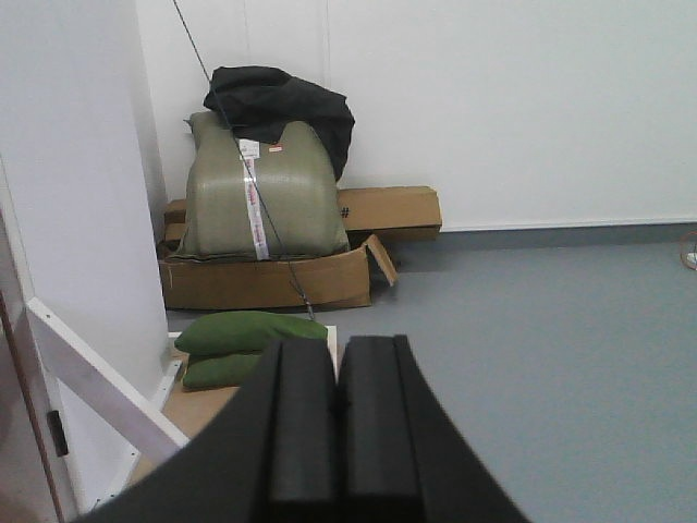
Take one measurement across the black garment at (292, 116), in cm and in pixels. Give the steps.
True size ≈ 59.7 cm
Opposite edges: (212, 82), (350, 141)
Apparent size = √((350 − 212)² + (141 − 82)²) = 150 px
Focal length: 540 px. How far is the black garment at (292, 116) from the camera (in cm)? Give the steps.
Depth = focal length × true size ÷ apparent size = 540 × 59.7 ÷ 150 = 214.9 cm
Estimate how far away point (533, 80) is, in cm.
237.9
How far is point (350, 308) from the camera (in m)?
2.130
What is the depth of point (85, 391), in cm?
102.9
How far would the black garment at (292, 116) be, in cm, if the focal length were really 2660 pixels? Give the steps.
Depth = focal length × true size ÷ apparent size = 2660 × 59.7 ÷ 150 = 1058.7 cm
